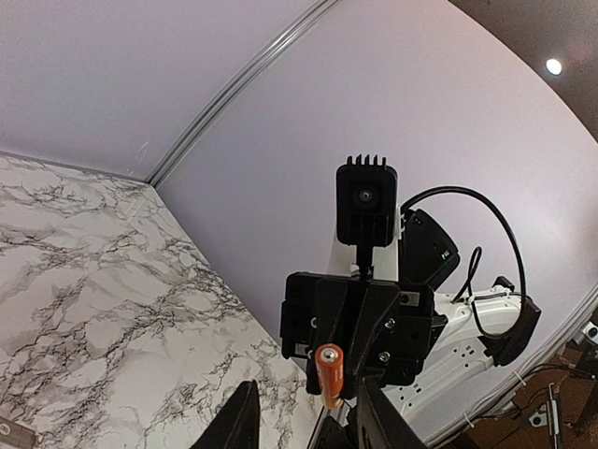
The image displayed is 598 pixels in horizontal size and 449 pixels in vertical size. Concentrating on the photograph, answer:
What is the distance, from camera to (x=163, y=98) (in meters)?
0.633

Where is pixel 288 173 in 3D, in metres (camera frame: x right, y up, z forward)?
(-0.039, 0.137, 0.743)

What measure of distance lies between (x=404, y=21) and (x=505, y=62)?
287 millimetres

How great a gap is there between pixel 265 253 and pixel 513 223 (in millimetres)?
594

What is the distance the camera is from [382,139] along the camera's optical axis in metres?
0.694

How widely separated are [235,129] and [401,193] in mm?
444

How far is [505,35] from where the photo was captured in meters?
1.580

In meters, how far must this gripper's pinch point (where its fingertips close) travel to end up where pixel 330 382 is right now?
0.024

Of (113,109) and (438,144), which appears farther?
(438,144)

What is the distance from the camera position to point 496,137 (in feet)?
2.065

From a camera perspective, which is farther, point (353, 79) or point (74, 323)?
point (353, 79)

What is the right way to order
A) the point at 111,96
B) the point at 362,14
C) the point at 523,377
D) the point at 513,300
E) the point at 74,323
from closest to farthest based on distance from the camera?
the point at 74,323, the point at 513,300, the point at 111,96, the point at 523,377, the point at 362,14

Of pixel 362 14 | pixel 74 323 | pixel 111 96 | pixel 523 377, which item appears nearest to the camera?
pixel 74 323

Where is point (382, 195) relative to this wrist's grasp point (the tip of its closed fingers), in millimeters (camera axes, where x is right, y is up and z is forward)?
(44, 74, 87)

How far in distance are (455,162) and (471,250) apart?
0.203 metres

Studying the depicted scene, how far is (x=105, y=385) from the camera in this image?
0.287 m

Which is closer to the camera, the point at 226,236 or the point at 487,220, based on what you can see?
the point at 487,220

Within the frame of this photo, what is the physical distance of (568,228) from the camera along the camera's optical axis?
0.581 meters

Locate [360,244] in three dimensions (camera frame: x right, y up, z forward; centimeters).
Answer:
(3.5, -0.8, 19.6)

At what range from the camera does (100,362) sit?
30.6cm

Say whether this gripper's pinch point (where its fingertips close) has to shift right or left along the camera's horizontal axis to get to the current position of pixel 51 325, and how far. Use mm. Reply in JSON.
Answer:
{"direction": "left", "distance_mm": 301}

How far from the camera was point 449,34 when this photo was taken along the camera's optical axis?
0.653 meters

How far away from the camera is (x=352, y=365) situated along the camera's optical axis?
12.6 centimetres

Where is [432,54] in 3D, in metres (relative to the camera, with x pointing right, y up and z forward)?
(0.320, 0.443, 0.665)

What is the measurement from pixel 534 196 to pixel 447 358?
0.454 m

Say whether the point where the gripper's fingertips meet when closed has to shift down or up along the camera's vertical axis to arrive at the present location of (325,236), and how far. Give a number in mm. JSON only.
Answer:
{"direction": "up", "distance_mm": 42}

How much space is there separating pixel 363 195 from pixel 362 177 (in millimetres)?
11
